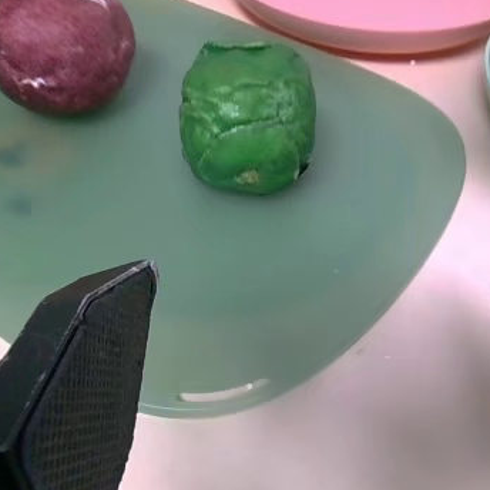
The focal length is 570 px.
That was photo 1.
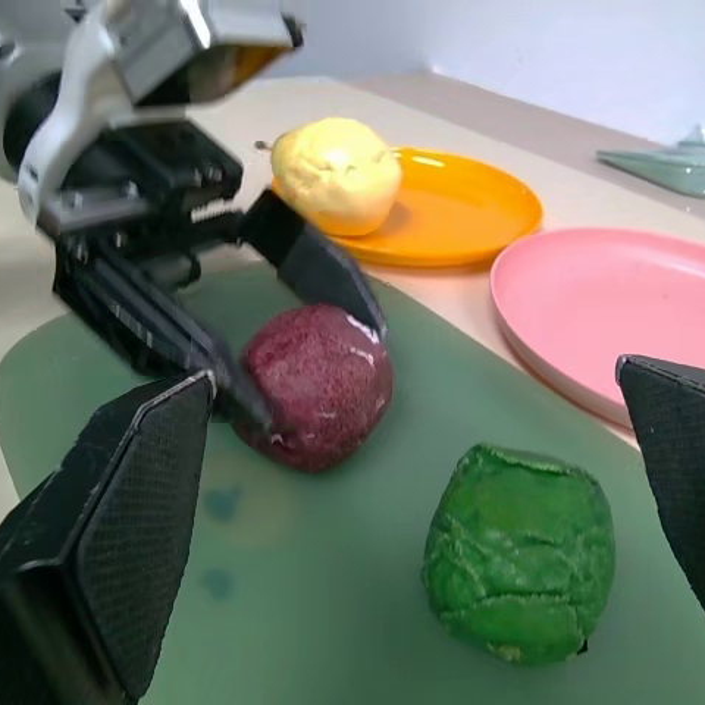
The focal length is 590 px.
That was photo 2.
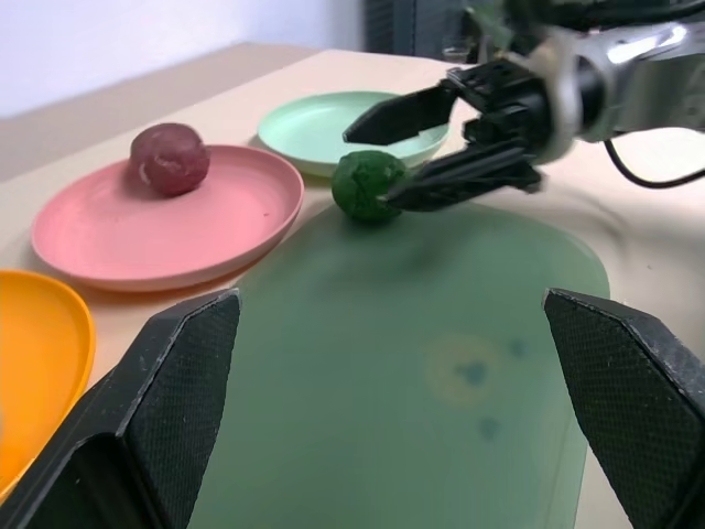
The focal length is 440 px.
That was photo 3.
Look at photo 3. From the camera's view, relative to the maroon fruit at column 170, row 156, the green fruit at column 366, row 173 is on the right.
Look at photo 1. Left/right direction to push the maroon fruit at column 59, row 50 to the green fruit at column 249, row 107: right.
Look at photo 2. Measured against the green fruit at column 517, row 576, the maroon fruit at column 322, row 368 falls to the left in the image.
